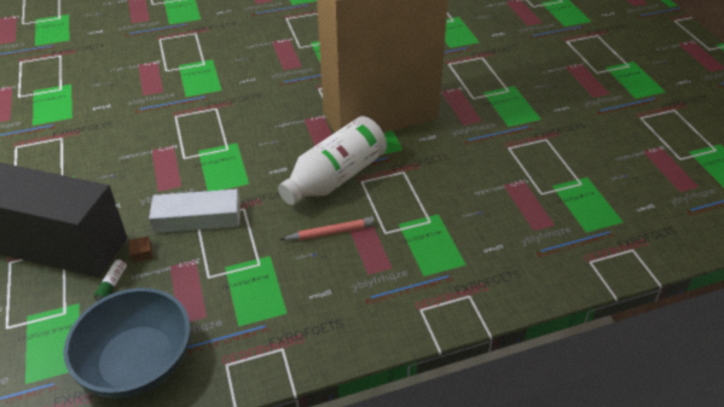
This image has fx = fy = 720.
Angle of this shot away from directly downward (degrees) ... 44
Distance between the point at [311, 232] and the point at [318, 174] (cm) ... 7.3
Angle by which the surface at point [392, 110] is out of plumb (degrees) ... 0
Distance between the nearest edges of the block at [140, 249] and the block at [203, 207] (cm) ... 1.6
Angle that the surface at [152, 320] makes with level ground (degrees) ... 41
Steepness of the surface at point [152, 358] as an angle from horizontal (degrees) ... 0
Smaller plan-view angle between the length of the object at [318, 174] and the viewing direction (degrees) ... 44
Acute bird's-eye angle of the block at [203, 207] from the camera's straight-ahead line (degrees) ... 85
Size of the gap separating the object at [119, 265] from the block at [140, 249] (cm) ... 0.9
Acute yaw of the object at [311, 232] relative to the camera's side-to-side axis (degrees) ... 14
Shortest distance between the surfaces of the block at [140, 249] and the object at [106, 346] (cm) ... 7.3
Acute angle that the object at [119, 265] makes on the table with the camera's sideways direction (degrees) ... 77
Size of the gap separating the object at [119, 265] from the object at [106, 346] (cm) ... 3.0
